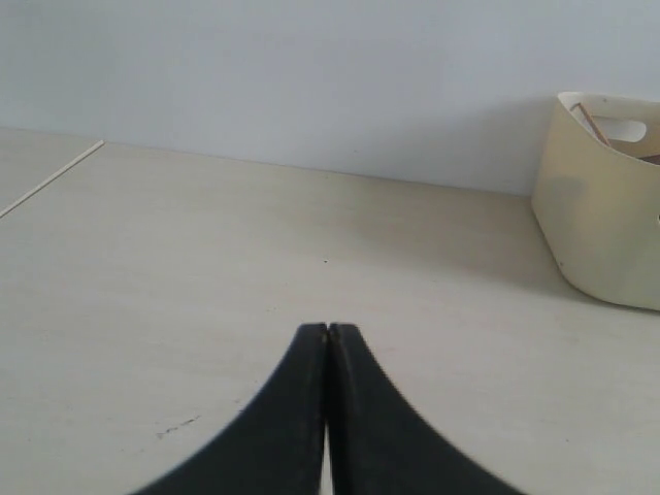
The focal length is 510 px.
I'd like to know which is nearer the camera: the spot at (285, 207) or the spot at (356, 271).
the spot at (356, 271)
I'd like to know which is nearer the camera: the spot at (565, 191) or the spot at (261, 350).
the spot at (261, 350)
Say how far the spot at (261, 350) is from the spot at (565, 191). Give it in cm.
around 34.2 centimetres
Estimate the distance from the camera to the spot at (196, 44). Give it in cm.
around 61.8 centimetres
